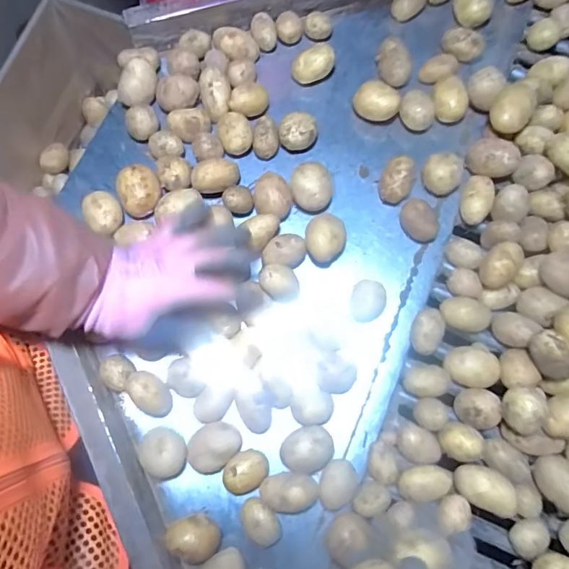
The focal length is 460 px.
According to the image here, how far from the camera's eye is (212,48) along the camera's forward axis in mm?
553

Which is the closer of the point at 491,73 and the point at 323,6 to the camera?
the point at 491,73

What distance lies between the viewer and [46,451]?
33.7cm

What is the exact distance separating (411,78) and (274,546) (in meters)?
0.550

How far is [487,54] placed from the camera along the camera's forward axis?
58.9 cm

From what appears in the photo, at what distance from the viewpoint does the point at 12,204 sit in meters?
0.348

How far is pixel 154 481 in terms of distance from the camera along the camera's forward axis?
1.483ft

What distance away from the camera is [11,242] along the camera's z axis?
13.17 inches

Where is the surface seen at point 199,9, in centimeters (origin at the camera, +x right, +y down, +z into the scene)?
(-10.0, -32.4, 53.7)

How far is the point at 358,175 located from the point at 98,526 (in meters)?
0.450

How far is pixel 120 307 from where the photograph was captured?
396 mm

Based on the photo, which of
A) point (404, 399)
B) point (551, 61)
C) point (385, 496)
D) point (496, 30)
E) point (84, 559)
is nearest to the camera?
point (84, 559)

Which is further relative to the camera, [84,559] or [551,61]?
[551,61]

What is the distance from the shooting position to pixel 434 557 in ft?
1.126

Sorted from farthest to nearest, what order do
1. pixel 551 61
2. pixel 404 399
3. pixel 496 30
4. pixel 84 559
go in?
pixel 496 30, pixel 551 61, pixel 404 399, pixel 84 559

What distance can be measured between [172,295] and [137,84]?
275mm

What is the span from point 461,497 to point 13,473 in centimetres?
38.3

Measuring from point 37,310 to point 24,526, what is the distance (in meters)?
0.168

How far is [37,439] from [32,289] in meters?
0.111

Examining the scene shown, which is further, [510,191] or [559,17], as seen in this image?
[559,17]

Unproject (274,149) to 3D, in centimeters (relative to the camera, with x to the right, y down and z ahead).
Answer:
(-1.2, -15.7, 53.4)

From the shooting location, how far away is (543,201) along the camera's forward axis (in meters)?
0.505

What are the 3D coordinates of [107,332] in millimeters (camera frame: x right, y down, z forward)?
(-155, 42, 402)
